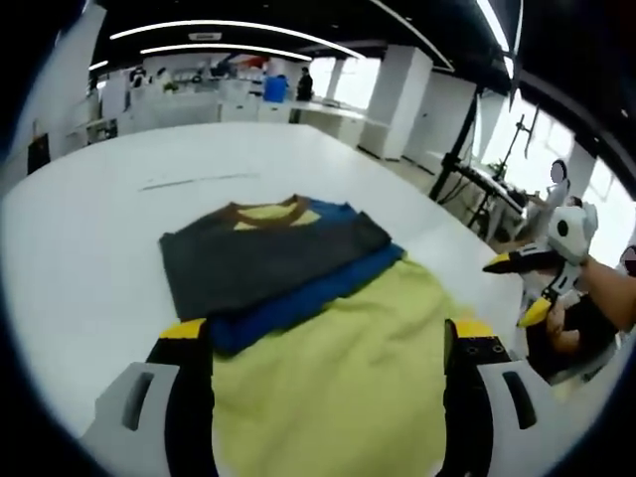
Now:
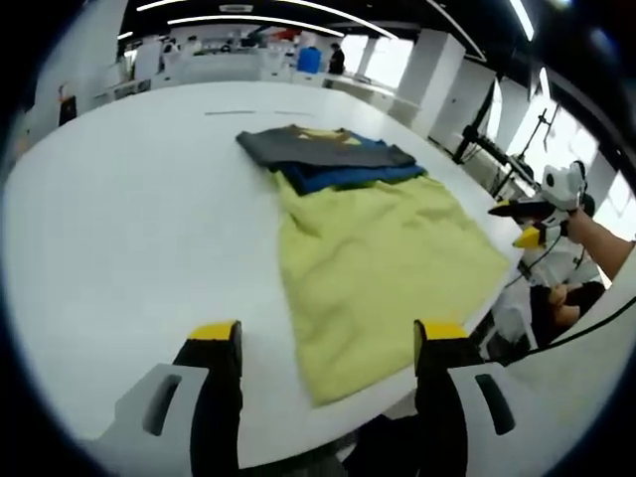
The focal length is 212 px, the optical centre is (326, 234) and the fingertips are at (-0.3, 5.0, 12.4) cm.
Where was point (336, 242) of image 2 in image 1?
[283, 424]
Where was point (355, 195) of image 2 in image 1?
[306, 336]
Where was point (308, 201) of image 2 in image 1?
[241, 364]
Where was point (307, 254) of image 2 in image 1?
[248, 449]
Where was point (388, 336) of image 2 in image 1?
out of view
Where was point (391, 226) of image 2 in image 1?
[355, 370]
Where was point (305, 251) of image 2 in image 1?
[245, 444]
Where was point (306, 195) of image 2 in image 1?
[237, 355]
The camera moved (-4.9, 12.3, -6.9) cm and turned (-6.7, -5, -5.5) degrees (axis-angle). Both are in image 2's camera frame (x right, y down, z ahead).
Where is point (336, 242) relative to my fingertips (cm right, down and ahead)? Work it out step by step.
Same point in image 1: (283, 424)
Lens distortion: too large to triangulate
Estimated depth ≈ 19.6 cm
Right of the camera = (x − centre x) × depth / focal length = (336 − 326) × 19.6 / 212 = 0.9 cm
Down from the camera = (y − centre y) × depth / focal length = (242 − 234) × 19.6 / 212 = 0.7 cm
From the fingertips = (right, down, depth) − fingertips = (0.9, 0.7, 19.6) − (-0.3, 5.0, 12.4) = (1.2, -4.3, 7.2) cm
Would closing now pinch that exact spot? no
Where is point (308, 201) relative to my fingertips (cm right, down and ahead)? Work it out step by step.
Same point in image 1: (241, 364)
Lens distortion: too large to triangulate
Estimated depth ≈ 22.3 cm
Right of the camera = (x − centre x) × depth / focal length = (308 − 326) × 22.3 / 212 = -1.9 cm
Down from the camera = (y − centre y) × depth / focal length = (201 − 234) × 22.3 / 212 = -3.5 cm
From the fingertips = (right, down, depth) − fingertips = (-1.9, -3.5, 22.3) − (-0.3, 5.0, 12.4) = (-1.6, -8.5, 9.9) cm
Would closing now pinch that exact spot? no
